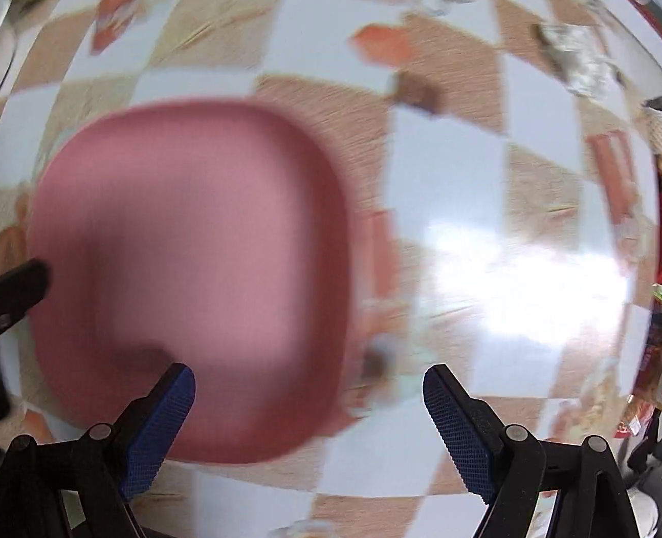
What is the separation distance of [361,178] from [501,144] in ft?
0.30

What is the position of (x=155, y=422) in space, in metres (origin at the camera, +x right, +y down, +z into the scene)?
(-0.051, 0.045, 0.075)

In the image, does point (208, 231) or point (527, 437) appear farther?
point (208, 231)

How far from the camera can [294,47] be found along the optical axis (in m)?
0.15

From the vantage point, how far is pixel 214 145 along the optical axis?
152mm

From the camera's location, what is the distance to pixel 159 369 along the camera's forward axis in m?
0.15

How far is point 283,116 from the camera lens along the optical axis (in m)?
0.15

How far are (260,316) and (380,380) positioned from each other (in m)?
0.07

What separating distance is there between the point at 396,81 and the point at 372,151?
0.05 m

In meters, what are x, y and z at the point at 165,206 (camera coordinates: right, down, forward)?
(-0.087, -0.034, 0.149)

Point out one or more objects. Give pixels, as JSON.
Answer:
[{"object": "crumpled tissue", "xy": [571, 59]}]

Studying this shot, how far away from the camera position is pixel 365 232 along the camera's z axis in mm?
160

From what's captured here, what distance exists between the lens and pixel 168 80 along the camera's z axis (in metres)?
0.15

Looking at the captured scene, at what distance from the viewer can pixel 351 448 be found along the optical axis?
0.536 ft

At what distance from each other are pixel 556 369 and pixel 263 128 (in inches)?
9.22

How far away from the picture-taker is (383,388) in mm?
163

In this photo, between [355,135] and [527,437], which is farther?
[355,135]
